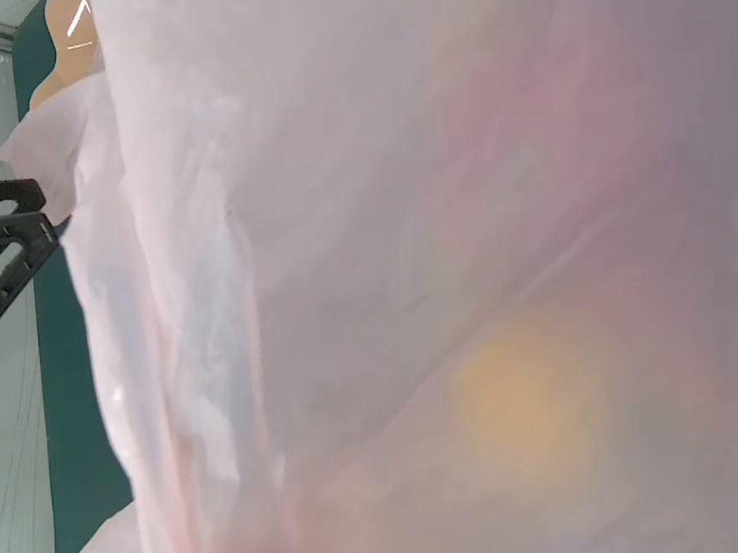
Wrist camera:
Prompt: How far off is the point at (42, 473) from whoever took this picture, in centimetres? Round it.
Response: Its depth is about 66 centimetres.

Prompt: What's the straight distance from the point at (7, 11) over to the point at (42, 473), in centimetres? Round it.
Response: About 60 centimetres apart.

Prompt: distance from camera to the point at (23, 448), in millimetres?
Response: 647 millimetres.

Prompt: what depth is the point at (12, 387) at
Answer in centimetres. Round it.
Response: 65 centimetres or so.

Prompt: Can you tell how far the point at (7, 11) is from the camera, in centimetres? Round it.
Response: It's roughly 72 centimetres from the lens.

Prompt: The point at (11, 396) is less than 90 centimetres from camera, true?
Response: Yep

